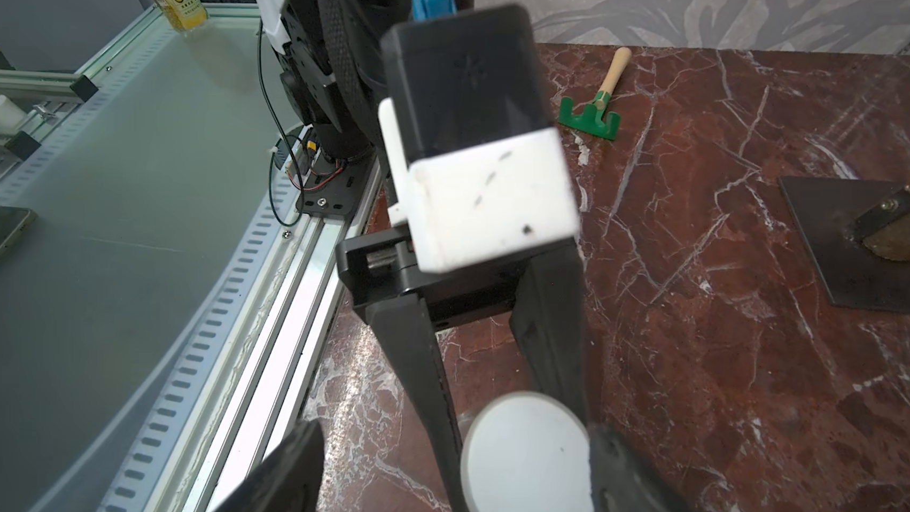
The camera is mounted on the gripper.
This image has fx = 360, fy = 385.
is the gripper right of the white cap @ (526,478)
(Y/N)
N

